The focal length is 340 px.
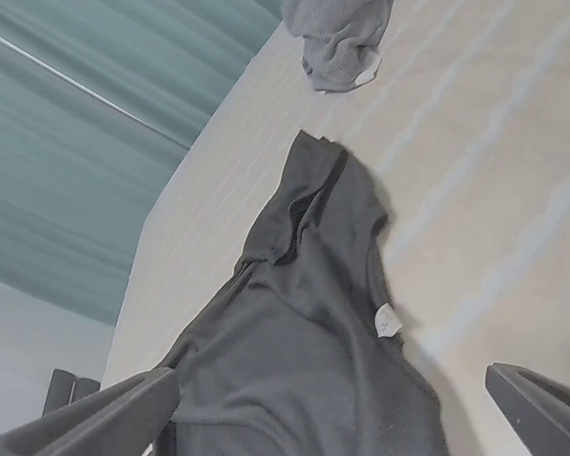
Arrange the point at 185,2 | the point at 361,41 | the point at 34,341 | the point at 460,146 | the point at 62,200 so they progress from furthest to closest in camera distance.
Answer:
the point at 34,341, the point at 62,200, the point at 185,2, the point at 361,41, the point at 460,146

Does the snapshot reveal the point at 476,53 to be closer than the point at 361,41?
Yes

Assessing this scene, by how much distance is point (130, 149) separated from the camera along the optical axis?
5.489 feet

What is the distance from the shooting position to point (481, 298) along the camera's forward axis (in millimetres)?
167

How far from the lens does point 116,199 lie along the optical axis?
1.84m

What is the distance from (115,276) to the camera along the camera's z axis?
219.8cm

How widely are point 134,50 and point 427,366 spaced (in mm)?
1686

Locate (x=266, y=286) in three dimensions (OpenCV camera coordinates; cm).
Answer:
(-2.0, 6.0, 34.9)

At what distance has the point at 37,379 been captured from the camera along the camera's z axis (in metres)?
2.01

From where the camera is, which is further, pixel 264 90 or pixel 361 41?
pixel 264 90

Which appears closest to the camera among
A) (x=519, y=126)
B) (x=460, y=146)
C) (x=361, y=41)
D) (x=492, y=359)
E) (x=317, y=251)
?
(x=492, y=359)

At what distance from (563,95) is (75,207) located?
7.147 ft

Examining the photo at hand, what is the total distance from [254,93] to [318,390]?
0.79 meters

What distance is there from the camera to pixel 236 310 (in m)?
0.39

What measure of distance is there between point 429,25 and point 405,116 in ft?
0.44

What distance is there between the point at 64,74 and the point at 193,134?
0.71 meters

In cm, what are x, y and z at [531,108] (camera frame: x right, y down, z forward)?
(16.0, -7.8, 17.8)

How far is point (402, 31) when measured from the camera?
35.9cm

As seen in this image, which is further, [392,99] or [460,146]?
[392,99]

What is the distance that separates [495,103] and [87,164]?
1.93m

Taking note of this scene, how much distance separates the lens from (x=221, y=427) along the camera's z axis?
1.029 ft

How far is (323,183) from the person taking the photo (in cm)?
32.7

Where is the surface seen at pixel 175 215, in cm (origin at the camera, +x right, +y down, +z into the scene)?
(-32.2, -3.5, 97.8)
